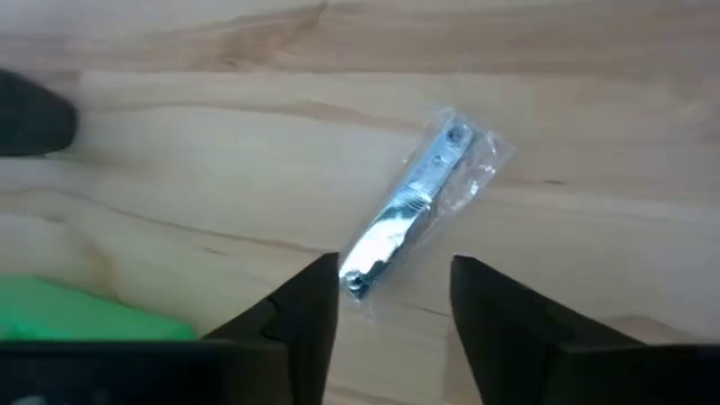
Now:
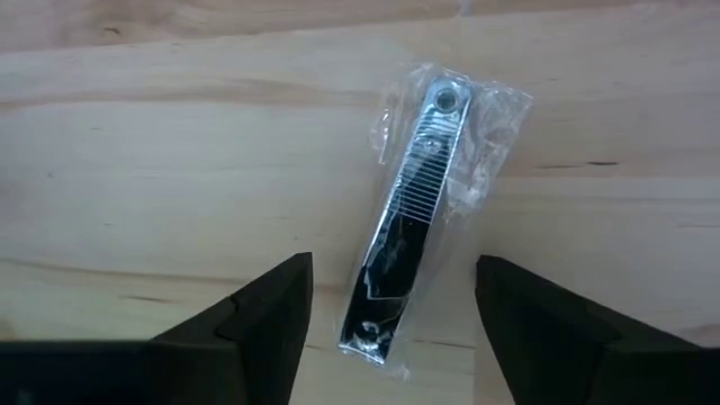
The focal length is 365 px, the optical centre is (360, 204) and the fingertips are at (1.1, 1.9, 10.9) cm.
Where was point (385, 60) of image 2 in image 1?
[413, 100]
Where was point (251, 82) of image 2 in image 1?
[314, 105]
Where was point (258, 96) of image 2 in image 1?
[317, 115]
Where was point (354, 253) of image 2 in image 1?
[357, 229]
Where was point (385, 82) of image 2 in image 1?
[408, 114]
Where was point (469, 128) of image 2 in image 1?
[466, 157]
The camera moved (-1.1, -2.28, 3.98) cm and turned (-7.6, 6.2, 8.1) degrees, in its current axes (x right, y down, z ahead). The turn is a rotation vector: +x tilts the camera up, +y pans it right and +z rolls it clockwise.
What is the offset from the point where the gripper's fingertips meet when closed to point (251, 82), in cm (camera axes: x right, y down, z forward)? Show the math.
Match in image 1: (314, 105)
Lens distortion: small
With the camera's turn undone = (314, 105) rotated by (7.6, -6.2, -8.1) degrees = (252, 59)
Disparity in y = 59 - 82 = -23 px
Pixels from centre = 59 - 204 = -145 px
Depth = (focal length · move down - pixels from centre · move ahead) / disparity = (365 · (-2.28) - (-145) · 3.98) / (-23) = (-832.2 - (-577.1)) / (-23) = -255.1 / (-23) = 11.1 cm
Right of the camera = (x - centre x) · depth / focal length = (251 - 360) · 11.1 / 365 = -3.3 cm
Down from the camera = (y - centre y) · depth / focal length = (82 - 204) · 11.1 / 365 = -3.7 cm
Offset = (right, down, depth) - fingertips = (-3.3, -3.7, 11.1) - (1.1, 1.9, 10.9) = (-4.4, -5.6, 0.2) cm
Would the fingertips close on that exact spot? no
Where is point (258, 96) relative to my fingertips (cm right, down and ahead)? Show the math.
Match in image 1: (317, 115)
Lens distortion: small
With the camera's turn undone = (317, 115) rotated by (7.6, -6.2, -8.1) degrees = (257, 70)
Disparity in y = 70 - 96 = -26 px
Pixels from centre = 70 - 204 = -134 px
Depth = (focal length · move down - pixels from centre · move ahead) / disparity = (365 · (-2.28) - (-134) · 3.98) / (-26) = (-832.2 - (-533.32)) / (-26) = -298.88 / (-26) = 11.5 cm
Right of the camera = (x - centre x) · depth / focal length = (258 - 360) · 11.5 / 365 = -3.2 cm
Down from the camera = (y - centre y) · depth / focal length = (96 - 204) · 11.5 / 365 = -3.4 cm
Offset = (right, down, depth) - fingertips = (-3.2, -3.4, 11.5) - (1.1, 1.9, 10.9) = (-4.3, -5.3, 0.6) cm
Would the fingertips close on that exact spot? no
